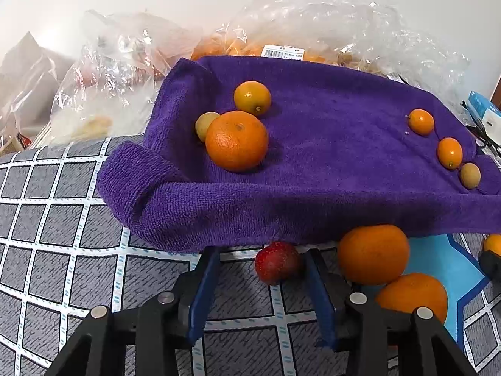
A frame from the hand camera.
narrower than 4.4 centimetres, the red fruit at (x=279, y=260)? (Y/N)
Y
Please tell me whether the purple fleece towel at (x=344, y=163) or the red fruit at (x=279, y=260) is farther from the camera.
That's the purple fleece towel.
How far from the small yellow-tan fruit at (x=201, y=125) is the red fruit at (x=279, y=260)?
Somewhere around 10.9 centimetres.
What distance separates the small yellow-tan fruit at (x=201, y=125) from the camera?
Maybe 15.9 centimetres.
